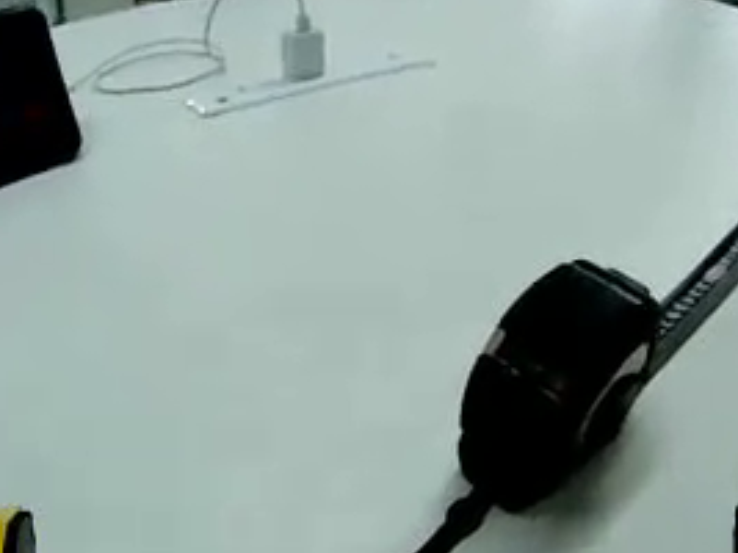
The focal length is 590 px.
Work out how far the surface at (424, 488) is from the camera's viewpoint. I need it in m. 0.227
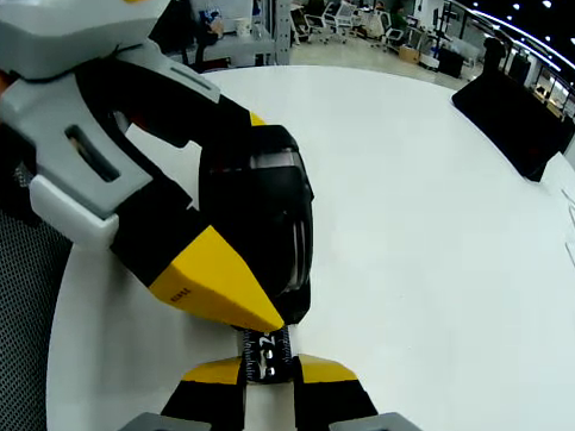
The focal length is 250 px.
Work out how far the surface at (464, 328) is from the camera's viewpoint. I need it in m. 0.131
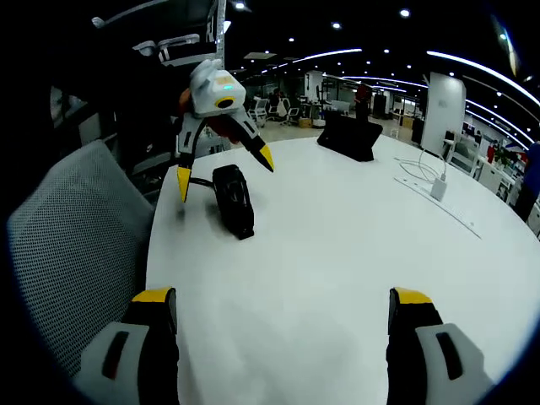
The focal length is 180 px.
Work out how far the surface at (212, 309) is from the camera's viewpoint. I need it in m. 0.164
